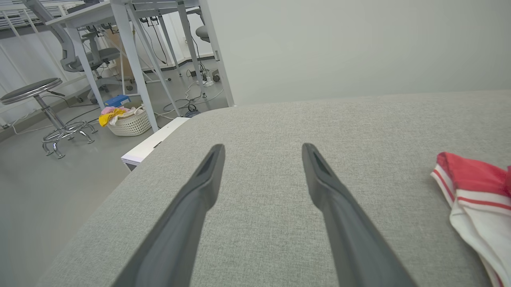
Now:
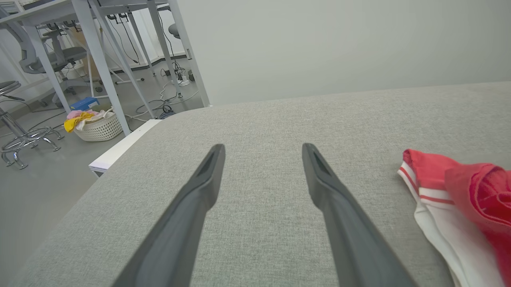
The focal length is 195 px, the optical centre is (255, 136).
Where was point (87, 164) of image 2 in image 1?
[119, 156]
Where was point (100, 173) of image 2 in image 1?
[133, 166]
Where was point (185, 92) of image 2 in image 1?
[209, 92]
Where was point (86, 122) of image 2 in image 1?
[118, 117]
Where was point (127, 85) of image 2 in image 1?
[155, 85]
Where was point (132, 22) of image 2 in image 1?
[162, 24]
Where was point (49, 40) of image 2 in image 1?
[87, 41]
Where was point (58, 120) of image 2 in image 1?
[93, 115]
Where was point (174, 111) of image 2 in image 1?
[198, 110]
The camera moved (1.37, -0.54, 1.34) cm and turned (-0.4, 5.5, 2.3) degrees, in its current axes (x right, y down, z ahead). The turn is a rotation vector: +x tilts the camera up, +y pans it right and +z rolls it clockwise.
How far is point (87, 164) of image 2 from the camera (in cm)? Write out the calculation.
Same point in image 1: (119, 156)
Lens distortion: too large to triangulate
Estimated depth: about 114.7 cm
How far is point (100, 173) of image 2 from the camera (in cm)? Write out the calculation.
Same point in image 1: (133, 166)
Lens distortion: small
Corrected for the turn = (133, 166) rotated by (0.4, -5.5, -2.3) degrees = (107, 172)
Parallax in x = 107 - 100 = 7 px, too small to triangulate
Estimated depth: about 74.7 cm
